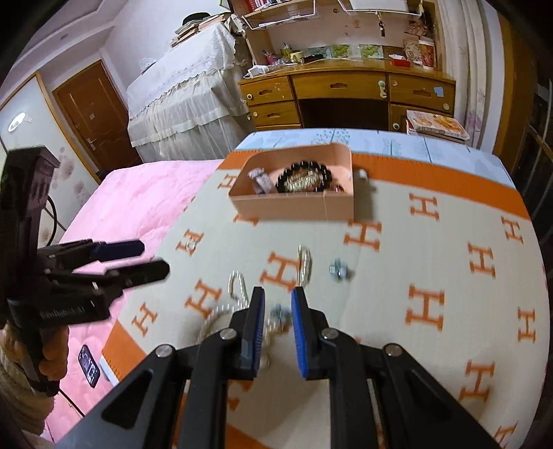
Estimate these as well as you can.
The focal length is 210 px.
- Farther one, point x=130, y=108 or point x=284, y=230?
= point x=130, y=108
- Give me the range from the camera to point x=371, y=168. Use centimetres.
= 32.1
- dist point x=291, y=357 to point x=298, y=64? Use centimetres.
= 149.7
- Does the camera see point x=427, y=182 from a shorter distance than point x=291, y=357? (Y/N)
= N
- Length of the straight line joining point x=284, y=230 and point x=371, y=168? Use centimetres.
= 18.7
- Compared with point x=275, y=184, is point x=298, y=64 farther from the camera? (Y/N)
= Y
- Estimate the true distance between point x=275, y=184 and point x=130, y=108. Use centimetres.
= 239.4
